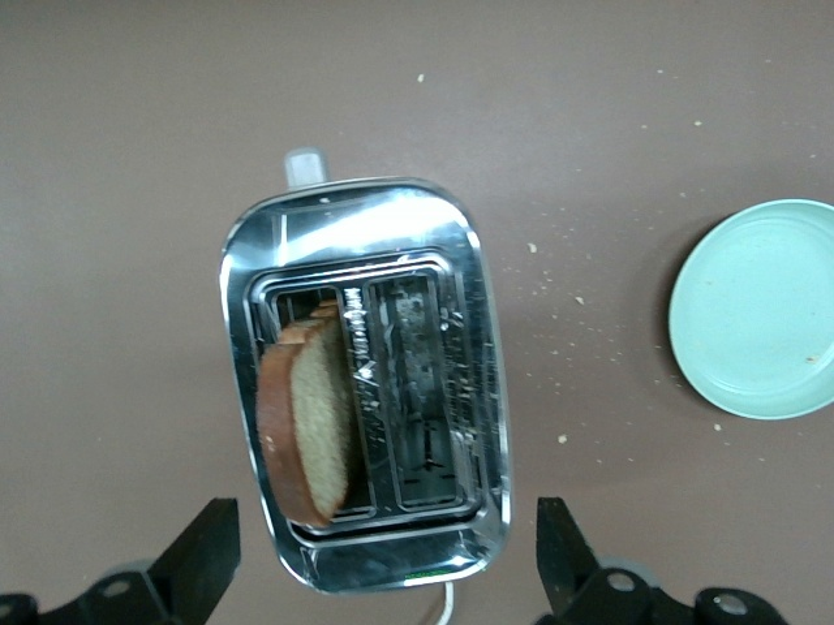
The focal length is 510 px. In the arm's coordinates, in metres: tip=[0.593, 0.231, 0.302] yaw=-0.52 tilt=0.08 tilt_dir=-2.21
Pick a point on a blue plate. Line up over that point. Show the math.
Blue plate: pixel (751, 311)
Spot straight below the gripper: (406, 383)
Gap right in the picture ≈ 0.312 m
Gap up in the picture ≈ 0.011 m
Picture right, in the arm's axes = (cos(yaw), sin(yaw)) = (cos(-0.52), sin(-0.52)) = (0.868, -0.497)
Picture up, in the arm's axes = (-sin(yaw), cos(yaw)) = (0.497, 0.868)
Move = gap right × picture right + gap up × picture up = 0.312 × (0.868, -0.497) + 0.011 × (0.497, 0.868) = (0.276, -0.146) m
Target = tip + move = (0.593, 0.231) + (0.276, -0.146) = (0.869, 0.085) m
Length of the move = √(0.276² + (-0.146)²) = 0.312 m
Lined up before moving (within 0.02 m)? 0.312 ≥ 0.02, so no
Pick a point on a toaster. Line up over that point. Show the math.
Toaster: pixel (383, 246)
Spot straight below the gripper: (406, 383)
Gap right in the picture ≈ -0.010 m
Gap up in the picture ≈ 0.080 m
Picture right, in the arm's axes = (cos(yaw), sin(yaw)) = (cos(-0.52), sin(-0.52)) = (0.868, -0.497)
Picture up, in the arm's axes = (-sin(yaw), cos(yaw)) = (0.497, 0.868)
Move = gap right × picture right + gap up × picture up = -0.010 × (0.868, -0.497) + 0.080 × (0.497, 0.868) = (0.031, 0.074) m
Target = tip + move = (0.593, 0.231) + (0.031, 0.074) = (0.624, 0.305) m
Length of the move = √(0.031² + 0.074²) = 0.080 m
Lined up before moving (within 0.02 m)? 0.080 ≥ 0.02, so no
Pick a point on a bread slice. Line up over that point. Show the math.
Bread slice: pixel (305, 393)
Spot straight below the gripper: (406, 383)
Gap right in the picture ≈ -0.050 m
Gap up in the picture ≈ 0.007 m
Picture right, in the arm's axes = (cos(yaw), sin(yaw)) = (cos(-0.52), sin(-0.52)) = (0.868, -0.497)
Picture up, in the arm's axes = (-sin(yaw), cos(yaw)) = (0.497, 0.868)
Move = gap right × picture right + gap up × picture up = -0.050 × (0.868, -0.497) + 0.007 × (0.497, 0.868) = (-0.040, 0.031) m
Target = tip + move = (0.593, 0.231) + (-0.040, 0.031) = (0.553, 0.262) m
Length of the move = √((-0.040)² + 0.031²) = 0.051 m
Lined up before moving (within 0.02 m)? 0.051 ≥ 0.02, so no
